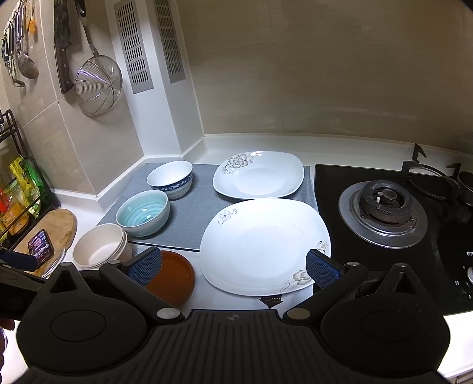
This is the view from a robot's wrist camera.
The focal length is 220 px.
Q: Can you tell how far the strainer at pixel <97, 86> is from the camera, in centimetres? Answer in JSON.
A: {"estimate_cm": 39.2}
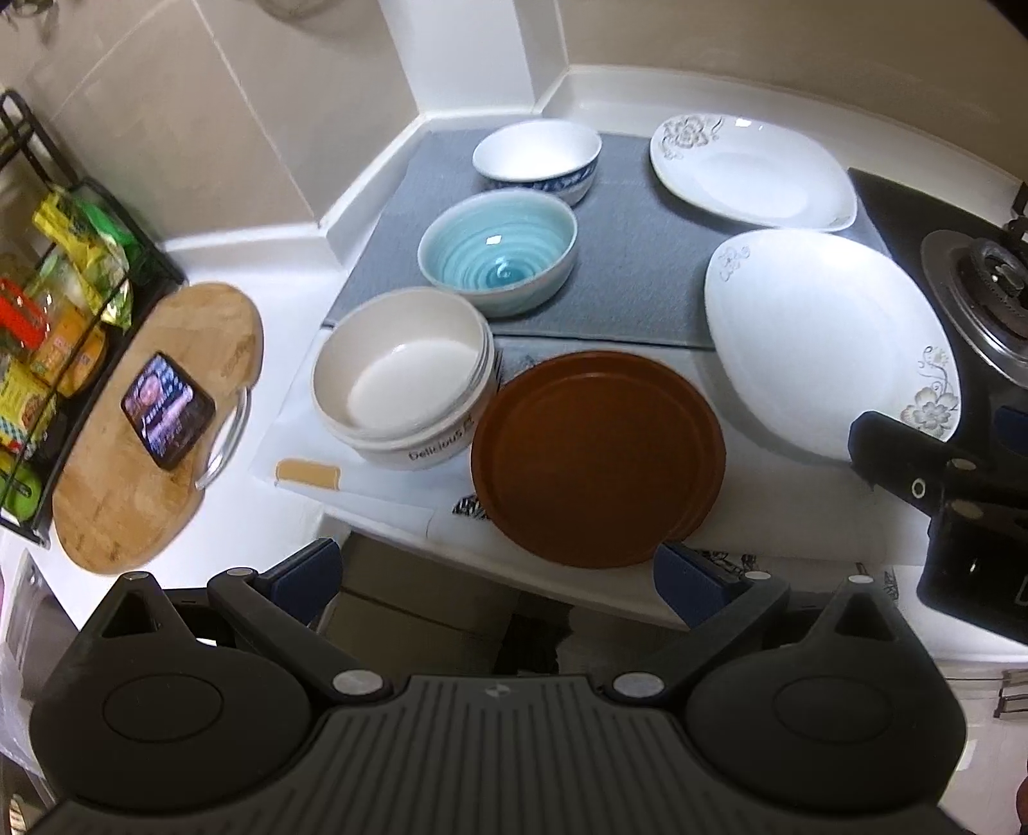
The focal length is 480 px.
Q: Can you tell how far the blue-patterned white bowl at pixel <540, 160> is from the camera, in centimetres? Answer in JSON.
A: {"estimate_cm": 41.8}
